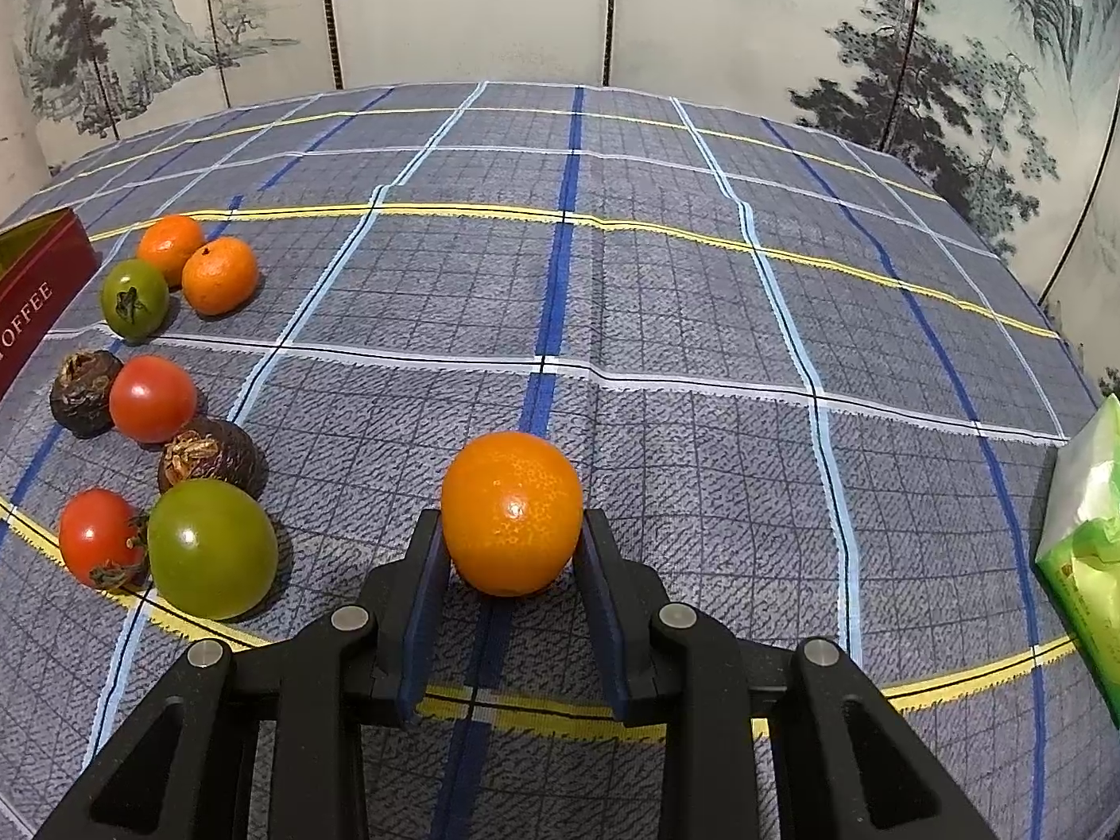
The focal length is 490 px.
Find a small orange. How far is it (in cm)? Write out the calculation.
Position in the image: (511, 490)
Opposite edges: (511, 431), (511, 595)
Span in the image = 595 - 431 = 164 px
Physical span: about 3.7 cm
Distance from the camera = focal length * physical span / span in the image = 490 * 3.7 / 164 = 11.1 cm
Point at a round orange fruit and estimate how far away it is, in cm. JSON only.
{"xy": [171, 239], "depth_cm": 19.6}
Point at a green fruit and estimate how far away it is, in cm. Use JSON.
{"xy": [211, 540], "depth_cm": 9.4}
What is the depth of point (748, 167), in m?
0.31
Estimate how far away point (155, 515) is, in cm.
9.5
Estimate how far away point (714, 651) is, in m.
0.06
